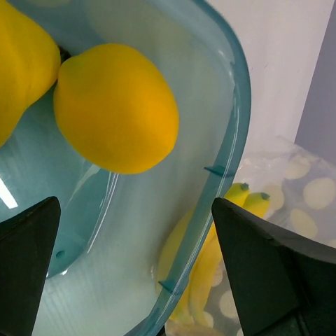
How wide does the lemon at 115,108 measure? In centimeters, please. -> Maybe 6.4 cm.
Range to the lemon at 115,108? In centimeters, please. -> Depth: 13.6 cm.
